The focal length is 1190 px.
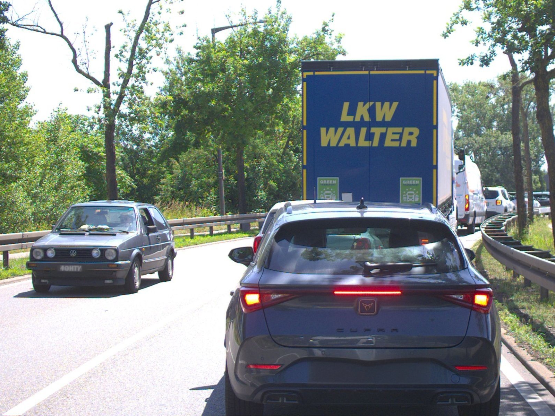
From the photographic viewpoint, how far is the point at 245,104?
42.5 m

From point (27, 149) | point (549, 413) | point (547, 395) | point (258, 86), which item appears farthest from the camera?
point (258, 86)

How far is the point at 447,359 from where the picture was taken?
21.7 feet

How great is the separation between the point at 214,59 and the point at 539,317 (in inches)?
1164

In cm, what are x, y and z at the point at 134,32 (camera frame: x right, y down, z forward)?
(-375, -456, 3111)

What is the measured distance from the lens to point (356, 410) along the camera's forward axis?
264 inches

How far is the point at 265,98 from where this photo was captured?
44263 mm

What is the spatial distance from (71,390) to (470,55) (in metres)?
14.1

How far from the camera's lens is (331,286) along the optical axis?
6781 mm

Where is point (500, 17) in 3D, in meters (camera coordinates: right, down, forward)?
(3.56, -3.03, 19.04)

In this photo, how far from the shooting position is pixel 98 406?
28.2 ft

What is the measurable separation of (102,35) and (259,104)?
11.3m

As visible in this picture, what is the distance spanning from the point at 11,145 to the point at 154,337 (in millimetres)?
22186

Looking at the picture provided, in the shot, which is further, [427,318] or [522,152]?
[522,152]

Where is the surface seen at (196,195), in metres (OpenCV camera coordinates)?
(-4.03, -0.63, 59.20)

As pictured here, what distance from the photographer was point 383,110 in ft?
72.8

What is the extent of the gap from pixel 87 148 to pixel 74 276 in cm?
2762

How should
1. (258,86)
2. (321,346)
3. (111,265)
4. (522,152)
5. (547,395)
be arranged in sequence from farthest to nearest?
(258,86) > (522,152) > (111,265) > (547,395) > (321,346)

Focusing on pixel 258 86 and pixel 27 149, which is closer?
pixel 27 149

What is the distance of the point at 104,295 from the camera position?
17.8 metres

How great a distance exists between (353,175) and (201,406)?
46.0ft

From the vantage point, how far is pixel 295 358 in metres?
6.64

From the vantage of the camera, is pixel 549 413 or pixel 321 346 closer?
pixel 321 346
